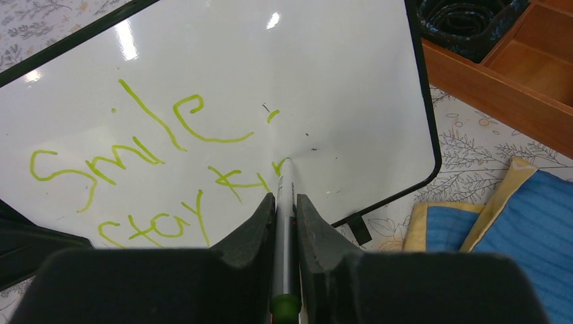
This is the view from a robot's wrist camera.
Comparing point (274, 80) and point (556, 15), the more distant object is point (556, 15).
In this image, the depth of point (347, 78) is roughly 19.1 centimetres.
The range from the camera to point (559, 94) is 27.4 centimetres.
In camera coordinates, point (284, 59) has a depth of 17.7 centimetres.
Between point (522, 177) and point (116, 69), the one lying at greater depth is point (522, 177).
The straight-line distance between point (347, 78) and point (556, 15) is 22.6 centimetres.
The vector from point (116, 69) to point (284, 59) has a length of 9.7 centimetres.
